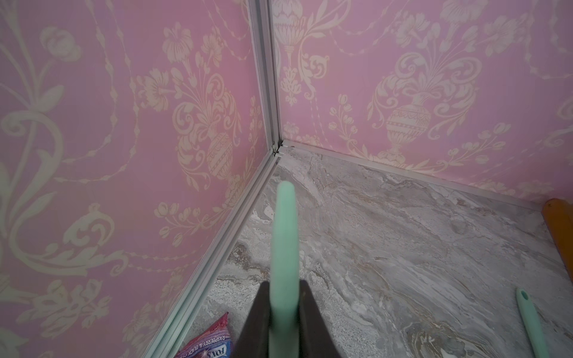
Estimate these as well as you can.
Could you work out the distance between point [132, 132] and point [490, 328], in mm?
565

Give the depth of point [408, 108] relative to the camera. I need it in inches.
16.4

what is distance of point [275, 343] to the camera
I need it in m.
0.074

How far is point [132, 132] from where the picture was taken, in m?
0.236

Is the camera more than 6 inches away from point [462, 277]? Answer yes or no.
Yes

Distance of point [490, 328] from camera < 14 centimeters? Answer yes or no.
No

